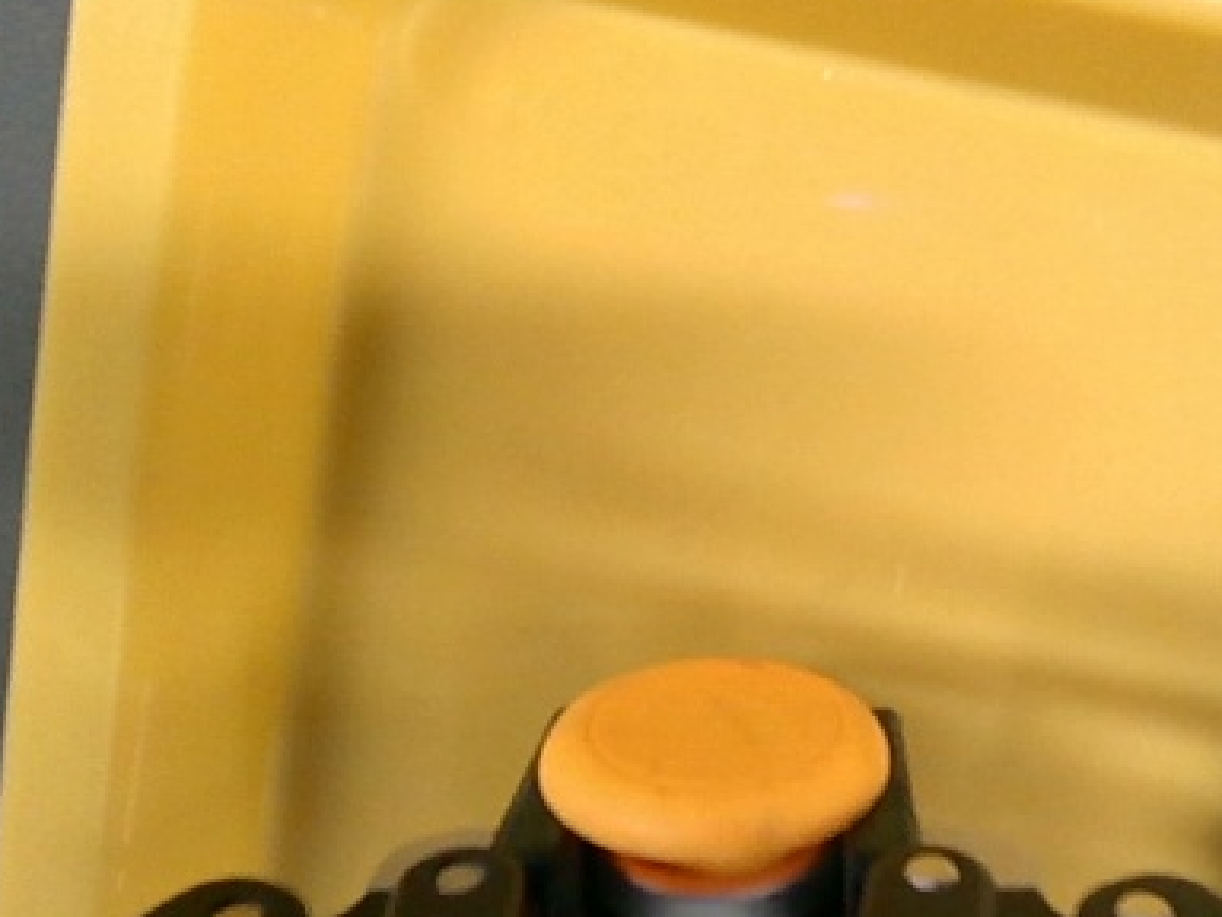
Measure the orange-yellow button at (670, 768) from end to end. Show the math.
Real size ≈ 3.7 cm
Edges: (539, 768), (886, 768)
Size in the image = 886 − 539 = 347 px
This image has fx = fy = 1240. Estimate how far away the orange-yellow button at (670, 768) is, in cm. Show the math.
Distance = focal length × real size / size in the image = 1240 × 3.7 / 347 = 13.2 cm
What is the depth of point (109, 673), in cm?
15.2
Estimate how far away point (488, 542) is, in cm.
17.5
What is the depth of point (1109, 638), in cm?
17.1
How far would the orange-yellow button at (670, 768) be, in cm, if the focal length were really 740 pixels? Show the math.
Distance = focal length × real size / size in the image = 740 × 3.7 / 347 = 7.9 cm
